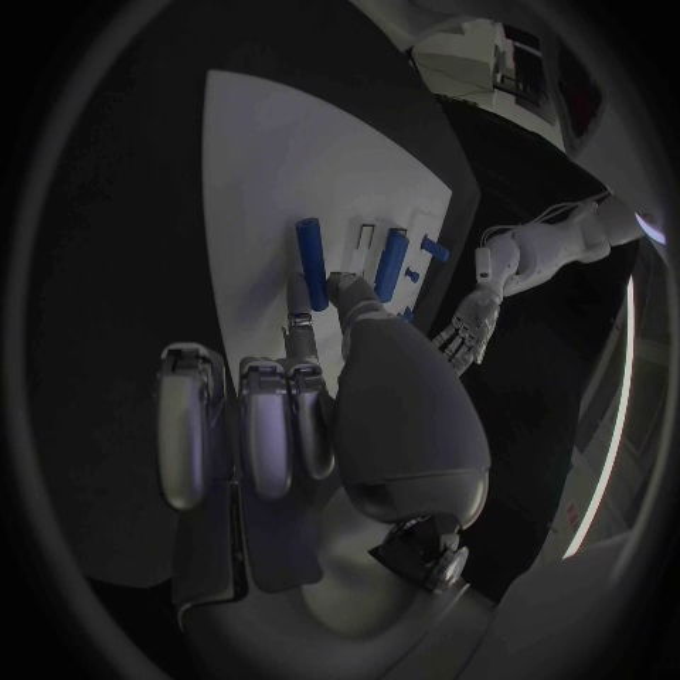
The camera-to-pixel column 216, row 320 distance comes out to 5 inches.
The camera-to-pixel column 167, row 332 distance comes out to 4 inches.
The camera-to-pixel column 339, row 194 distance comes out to 5 inches.
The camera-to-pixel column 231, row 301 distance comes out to 4 inches.
